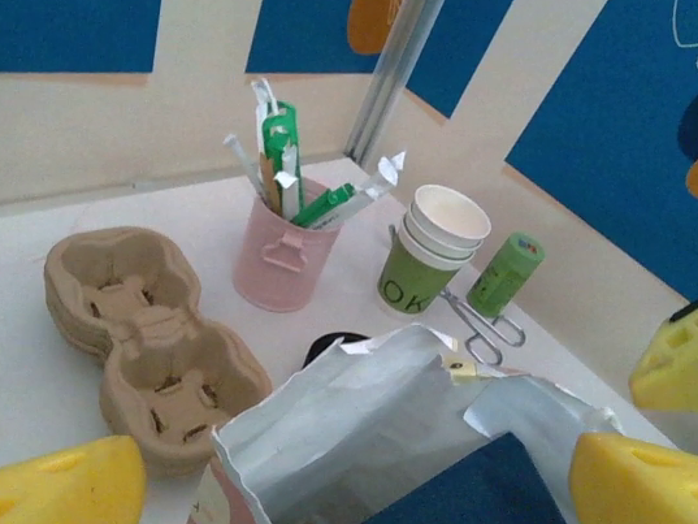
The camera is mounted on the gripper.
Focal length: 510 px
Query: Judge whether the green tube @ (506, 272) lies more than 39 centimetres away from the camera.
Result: Yes
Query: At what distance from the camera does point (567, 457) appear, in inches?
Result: 7.9 inches
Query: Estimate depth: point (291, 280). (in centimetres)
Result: 51.3 centimetres
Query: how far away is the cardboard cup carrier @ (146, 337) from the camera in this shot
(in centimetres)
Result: 37.2 centimetres
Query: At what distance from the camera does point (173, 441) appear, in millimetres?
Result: 366 millimetres
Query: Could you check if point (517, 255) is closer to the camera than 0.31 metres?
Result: No
